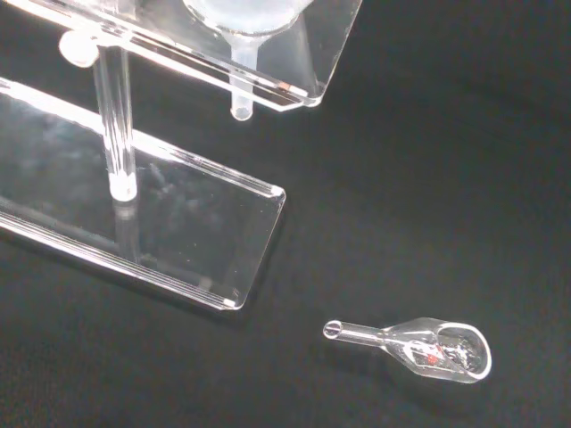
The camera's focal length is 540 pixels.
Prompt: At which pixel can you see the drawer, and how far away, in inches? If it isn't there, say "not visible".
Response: not visible

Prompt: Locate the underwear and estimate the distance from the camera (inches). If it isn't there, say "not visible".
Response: not visible

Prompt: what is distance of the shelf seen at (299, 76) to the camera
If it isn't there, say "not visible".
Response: 7.6 inches

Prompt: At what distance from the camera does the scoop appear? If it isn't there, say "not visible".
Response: 13.5 inches

